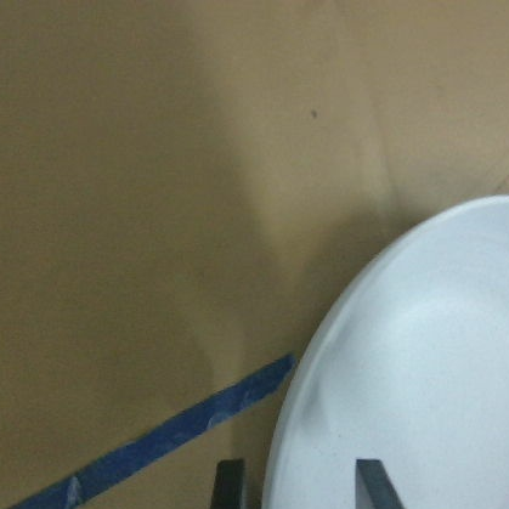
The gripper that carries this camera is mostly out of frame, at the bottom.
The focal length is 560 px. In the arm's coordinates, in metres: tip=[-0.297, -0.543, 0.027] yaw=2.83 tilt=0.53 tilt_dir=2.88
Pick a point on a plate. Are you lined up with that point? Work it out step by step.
Plate: at (469, 363)
Going straight down, the gripper lands at: (265, 472)
Error right in the picture: about 0.098 m
Error up in the picture: about 0.022 m
Picture right, in the arm's axes = (cos(yaw), sin(yaw)) = (cos(2.83), sin(2.83)) = (-0.952, 0.307)
Picture up, in the arm's axes = (-sin(yaw), cos(yaw)) = (-0.307, -0.952)
Move = error right * picture right + error up * picture up = 0.098 * (-0.952, 0.307) + 0.022 * (-0.307, -0.952) = (-0.100, 0.009) m
Target = tip + move = (-0.297, -0.543) + (-0.100, 0.009) = (-0.397, -0.534) m
Distance to move = sqrt((-0.100)^2 + 0.009^2) = 0.100 m
Lined up (within 0.02 m)? 0.100 >= 0.02, so no
